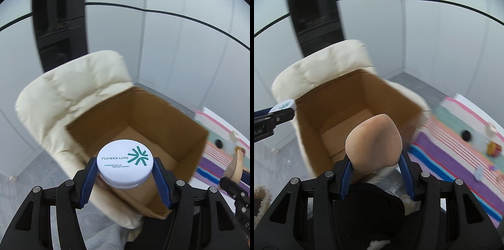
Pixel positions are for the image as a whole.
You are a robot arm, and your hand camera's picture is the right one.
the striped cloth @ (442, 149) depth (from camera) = 0.38 meters
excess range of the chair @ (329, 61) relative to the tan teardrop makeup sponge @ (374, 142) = 0.38 meters
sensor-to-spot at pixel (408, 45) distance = 1.16 meters
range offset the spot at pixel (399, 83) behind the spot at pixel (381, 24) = 0.53 meters
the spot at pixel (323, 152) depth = 0.39 meters
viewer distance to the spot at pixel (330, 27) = 0.61 meters
